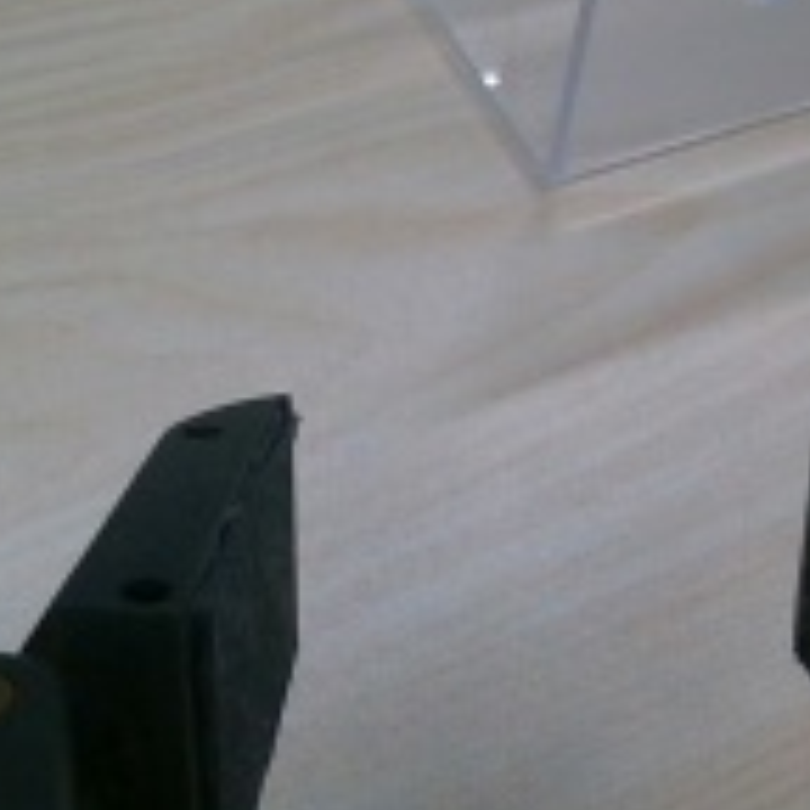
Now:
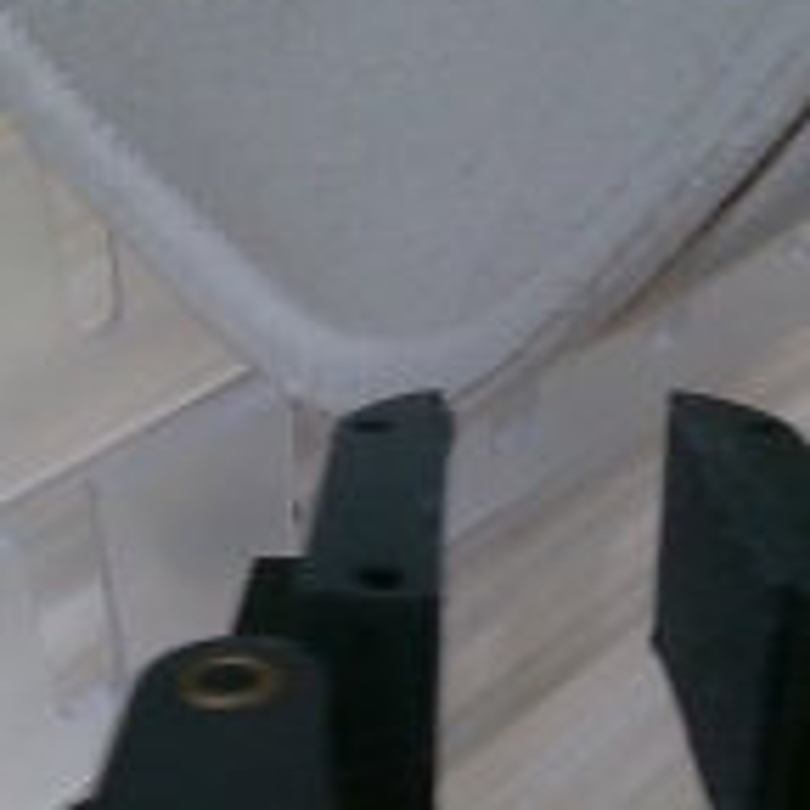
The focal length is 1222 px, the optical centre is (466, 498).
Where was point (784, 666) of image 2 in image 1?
on the gripper
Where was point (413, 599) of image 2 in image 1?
on the gripper
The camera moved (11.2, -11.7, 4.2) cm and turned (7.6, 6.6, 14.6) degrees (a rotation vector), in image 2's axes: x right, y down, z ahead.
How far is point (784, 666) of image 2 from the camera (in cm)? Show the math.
Same point in image 1: it moves with the camera, so can't triangulate
Depth: about 8.3 cm
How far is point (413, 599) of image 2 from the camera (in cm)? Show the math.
Same point in image 1: it moves with the camera, so can't triangulate
Depth: about 8.2 cm
